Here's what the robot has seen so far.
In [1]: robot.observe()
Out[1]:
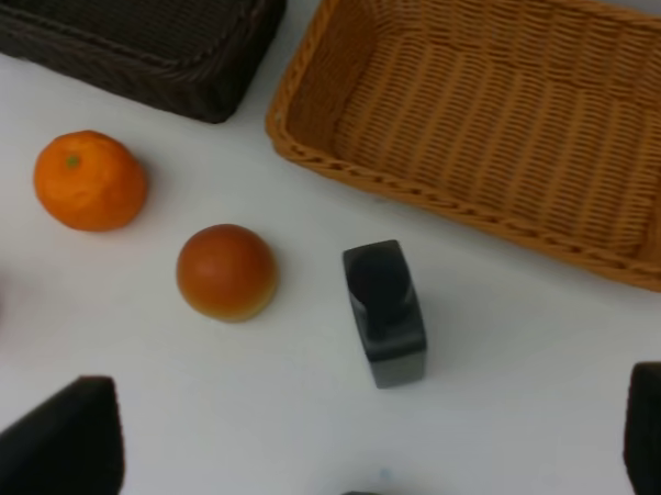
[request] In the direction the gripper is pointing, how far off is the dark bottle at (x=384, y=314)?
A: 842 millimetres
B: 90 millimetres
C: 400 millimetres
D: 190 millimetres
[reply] D
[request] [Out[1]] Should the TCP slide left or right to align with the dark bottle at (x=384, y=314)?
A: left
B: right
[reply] B
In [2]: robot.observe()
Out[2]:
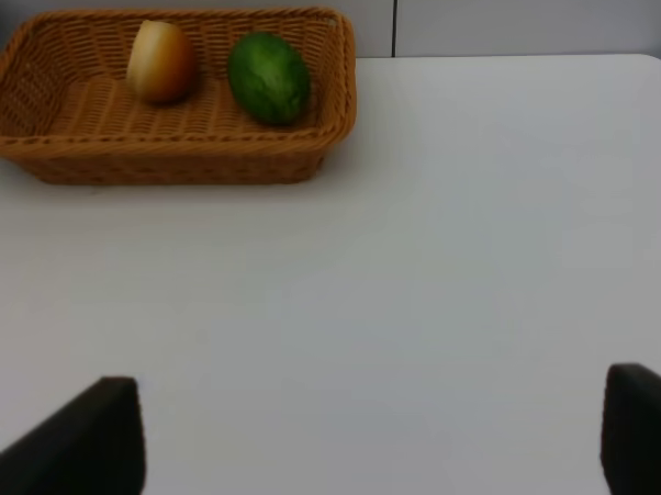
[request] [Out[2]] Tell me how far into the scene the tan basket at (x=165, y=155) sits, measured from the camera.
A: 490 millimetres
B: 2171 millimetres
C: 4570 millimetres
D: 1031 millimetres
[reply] A
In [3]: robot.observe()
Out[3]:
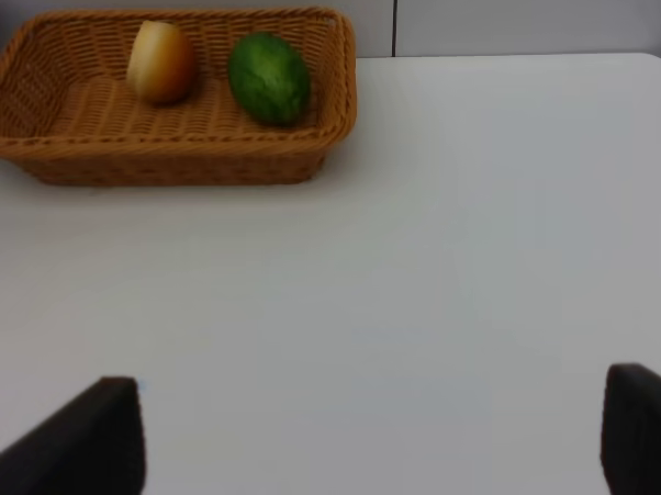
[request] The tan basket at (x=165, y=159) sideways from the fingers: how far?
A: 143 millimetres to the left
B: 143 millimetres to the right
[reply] A
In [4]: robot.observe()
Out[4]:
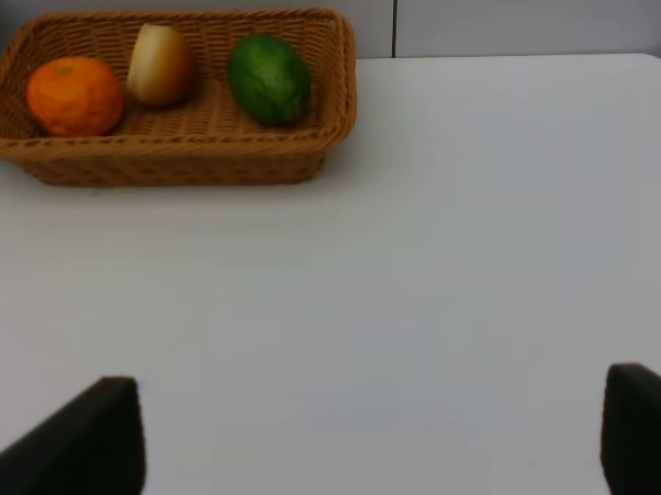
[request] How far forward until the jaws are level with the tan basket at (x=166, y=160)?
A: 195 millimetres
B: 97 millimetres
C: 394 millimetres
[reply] C
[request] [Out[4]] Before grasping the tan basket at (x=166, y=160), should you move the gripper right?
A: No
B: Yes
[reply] A
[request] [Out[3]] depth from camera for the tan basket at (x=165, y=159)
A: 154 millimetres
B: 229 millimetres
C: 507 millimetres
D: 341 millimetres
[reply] C
